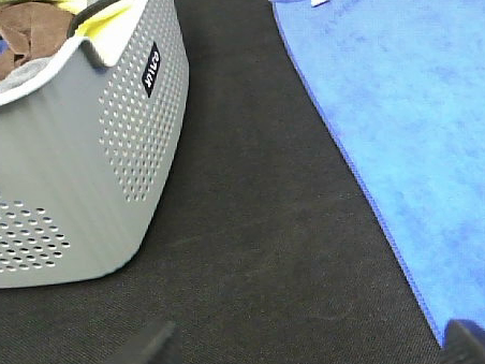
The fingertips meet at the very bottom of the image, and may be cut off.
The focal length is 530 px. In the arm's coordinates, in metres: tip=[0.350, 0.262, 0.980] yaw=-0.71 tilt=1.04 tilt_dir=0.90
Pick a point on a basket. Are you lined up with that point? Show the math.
Basket: at (71, 150)
Going straight down, the gripper lands: below the picture
Offset right in the picture ≈ -0.161 m
Offset up in the picture ≈ 0.203 m
Picture right, in the arm's axes = (cos(yaw), sin(yaw)) = (cos(-0.71), sin(-0.71)) = (0.758, -0.652)
Picture up, in the arm's axes = (-sin(yaw), cos(yaw)) = (0.652, 0.758)
Move = offset right × picture right + offset up × picture up = -0.161 × (0.758, -0.652) + 0.203 × (0.652, 0.758) = (0.010, 0.259) m
Goal = tip + move = (0.350, 0.262) + (0.010, 0.259) = (0.360, 0.521) m
Distance to move = √(0.010² + 0.259²) = 0.259 m
Lined up (within 0.02 m)? 0.259 ≥ 0.02, so no
